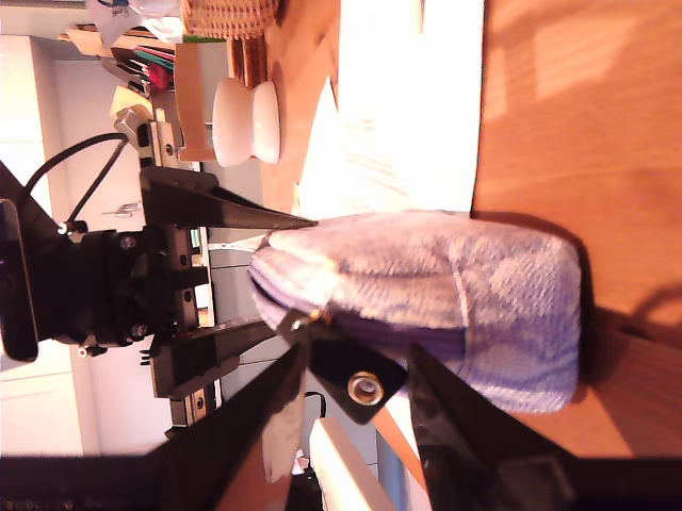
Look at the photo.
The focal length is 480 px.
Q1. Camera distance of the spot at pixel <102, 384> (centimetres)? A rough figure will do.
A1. 282 centimetres.

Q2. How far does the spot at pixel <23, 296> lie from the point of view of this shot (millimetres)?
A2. 225 millimetres.

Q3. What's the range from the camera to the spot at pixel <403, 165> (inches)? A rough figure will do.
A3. 11 inches.

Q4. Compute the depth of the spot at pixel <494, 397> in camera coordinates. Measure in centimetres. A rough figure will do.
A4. 15 centimetres.

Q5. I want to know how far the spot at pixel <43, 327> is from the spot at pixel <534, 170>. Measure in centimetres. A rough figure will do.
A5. 25 centimetres.

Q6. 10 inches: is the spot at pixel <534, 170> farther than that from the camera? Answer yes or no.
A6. No.

